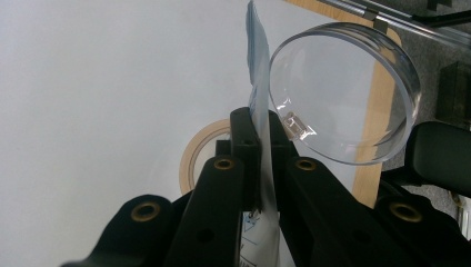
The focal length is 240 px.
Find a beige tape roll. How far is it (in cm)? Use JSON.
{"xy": [218, 128], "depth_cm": 17.1}
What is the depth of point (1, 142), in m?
0.236
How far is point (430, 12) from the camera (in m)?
1.156
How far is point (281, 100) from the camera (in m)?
0.154
